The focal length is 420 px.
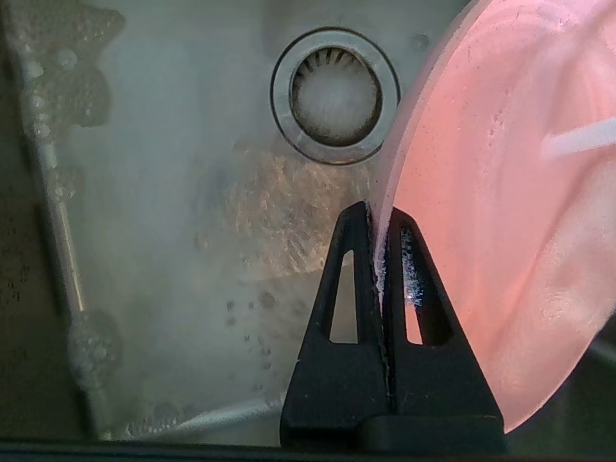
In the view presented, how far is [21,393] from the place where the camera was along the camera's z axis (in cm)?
26.6

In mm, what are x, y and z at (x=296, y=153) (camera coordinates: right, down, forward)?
(-9, -68, 365)

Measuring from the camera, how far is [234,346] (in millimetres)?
367

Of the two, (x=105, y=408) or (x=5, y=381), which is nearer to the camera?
(x=5, y=381)

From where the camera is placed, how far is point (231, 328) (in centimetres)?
36.5

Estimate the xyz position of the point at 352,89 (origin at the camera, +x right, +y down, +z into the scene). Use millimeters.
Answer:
(40, -126, 370)

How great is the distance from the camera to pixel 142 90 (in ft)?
1.082

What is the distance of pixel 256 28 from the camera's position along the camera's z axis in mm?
345

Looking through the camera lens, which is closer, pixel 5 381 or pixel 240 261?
pixel 5 381

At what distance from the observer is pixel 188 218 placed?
0.348 meters

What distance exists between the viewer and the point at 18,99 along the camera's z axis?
306 mm

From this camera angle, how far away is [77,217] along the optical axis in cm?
32.8

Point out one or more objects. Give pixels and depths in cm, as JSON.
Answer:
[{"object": "drain", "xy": [335, 95], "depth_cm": 36.8}]

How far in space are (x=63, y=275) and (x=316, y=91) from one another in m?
0.252

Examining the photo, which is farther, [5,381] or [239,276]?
[239,276]

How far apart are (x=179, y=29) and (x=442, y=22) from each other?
234mm

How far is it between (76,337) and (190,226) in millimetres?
123

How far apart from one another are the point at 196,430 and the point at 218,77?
29.9 cm
